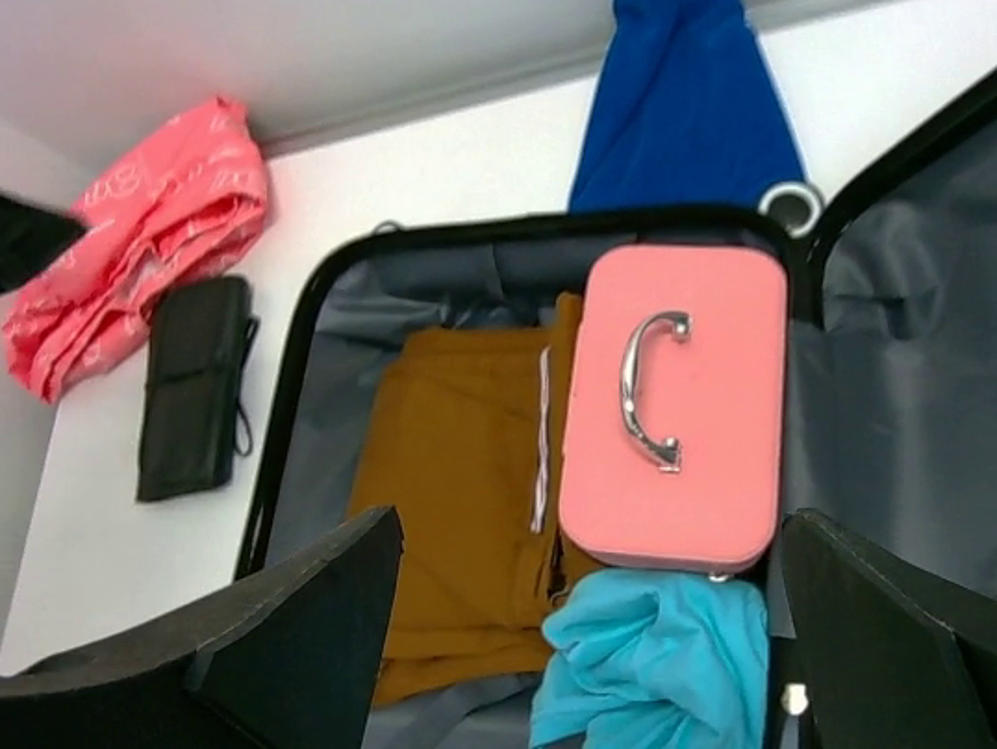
Q1. Which border of the image, right or left, is farther from the luggage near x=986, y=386?
A1. left

Q2. Suppose the luggage stays put and the gripper edges right from the camera's view. Does the gap between them shrink?
A2. yes

Q3. To push the pink case near x=682, y=330 off the farther of the photo's left and right edges, which side of it do I poke, right or left?
A3. right

